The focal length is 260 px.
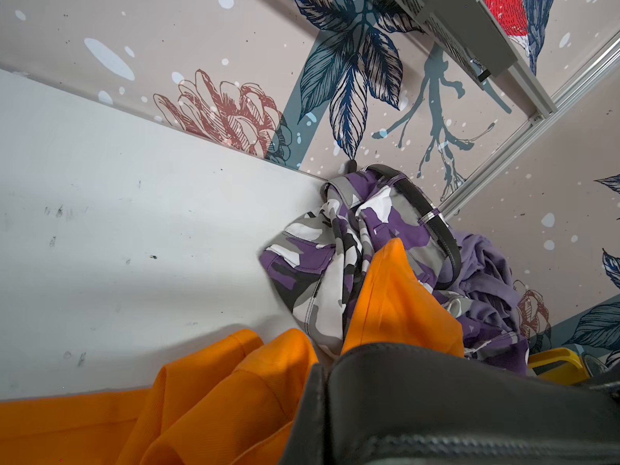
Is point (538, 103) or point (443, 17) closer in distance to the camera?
point (443, 17)

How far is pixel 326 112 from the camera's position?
0.569 meters

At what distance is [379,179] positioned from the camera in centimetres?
58.8

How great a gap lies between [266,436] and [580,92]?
0.976 meters

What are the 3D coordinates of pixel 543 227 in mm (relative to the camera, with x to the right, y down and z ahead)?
(618, -12, 646)

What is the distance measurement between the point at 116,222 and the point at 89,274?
6.9cm

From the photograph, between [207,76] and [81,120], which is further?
[207,76]

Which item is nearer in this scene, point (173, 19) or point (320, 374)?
point (320, 374)

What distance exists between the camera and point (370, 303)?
322mm

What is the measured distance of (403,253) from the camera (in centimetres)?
43.1

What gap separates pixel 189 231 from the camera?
358 millimetres

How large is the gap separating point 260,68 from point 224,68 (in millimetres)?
63

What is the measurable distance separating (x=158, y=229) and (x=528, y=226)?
2.818 feet

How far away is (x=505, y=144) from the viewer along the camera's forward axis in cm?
74.7

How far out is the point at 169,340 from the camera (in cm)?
26.9

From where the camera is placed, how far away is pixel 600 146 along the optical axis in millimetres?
571

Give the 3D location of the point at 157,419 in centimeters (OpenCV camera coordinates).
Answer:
(-11.5, 13.3, 21.0)

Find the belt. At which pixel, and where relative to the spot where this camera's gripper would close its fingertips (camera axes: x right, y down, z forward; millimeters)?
[440, 231], offset (250, -51, 397)

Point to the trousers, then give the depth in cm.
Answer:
[207,402], 19.8 cm
